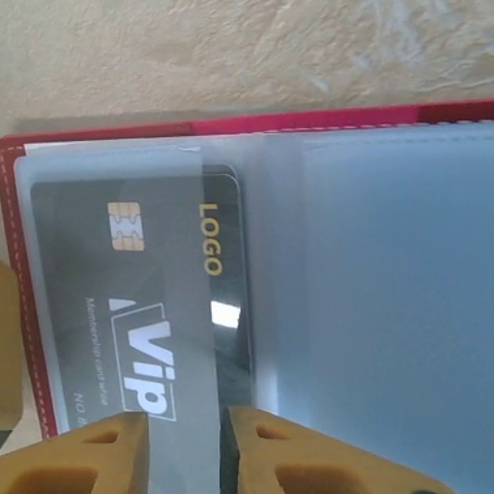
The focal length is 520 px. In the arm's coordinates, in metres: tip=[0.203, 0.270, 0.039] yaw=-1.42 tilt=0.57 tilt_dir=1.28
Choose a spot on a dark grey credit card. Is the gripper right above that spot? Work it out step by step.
Dark grey credit card: pixel (141, 316)
Where the gripper would land: (237, 384)
Gap right in the image ≈ -0.025 m
Gap up in the image ≈ 0.011 m
Image right, in the arm's axes = (cos(yaw), sin(yaw)) = (cos(-1.42), sin(-1.42)) = (0.150, -0.989)
Image up, in the arm's axes = (-sin(yaw), cos(yaw)) = (0.989, 0.150)
Move = gap right · image right + gap up · image up = -0.025 · (0.150, -0.989) + 0.011 · (0.989, 0.150) = (0.007, 0.026) m
New position = tip + move = (0.203, 0.270) + (0.007, 0.026) = (0.210, 0.296) m
Distance to move = √(0.007² + 0.026²) = 0.027 m
Lined up (within 0.02 m)? 0.027 ≥ 0.02, so no
